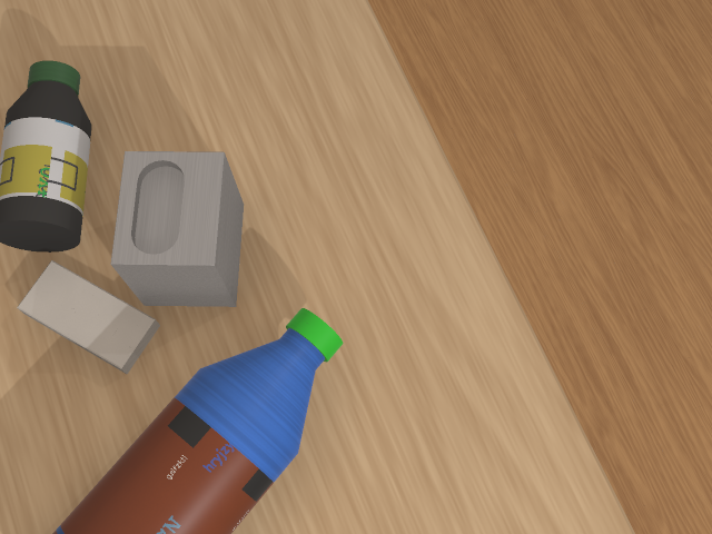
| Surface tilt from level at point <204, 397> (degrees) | 25 |
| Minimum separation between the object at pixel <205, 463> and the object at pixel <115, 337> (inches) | 2 |
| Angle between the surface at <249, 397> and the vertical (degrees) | 62 |
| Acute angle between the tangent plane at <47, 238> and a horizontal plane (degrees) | 90 |
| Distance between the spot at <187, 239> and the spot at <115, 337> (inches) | 3 |
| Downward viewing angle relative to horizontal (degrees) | 70 |
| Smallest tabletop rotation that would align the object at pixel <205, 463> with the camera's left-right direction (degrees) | 50 |
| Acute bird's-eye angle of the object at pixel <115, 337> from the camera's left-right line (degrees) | 30 |
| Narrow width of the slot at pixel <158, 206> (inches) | 1 |
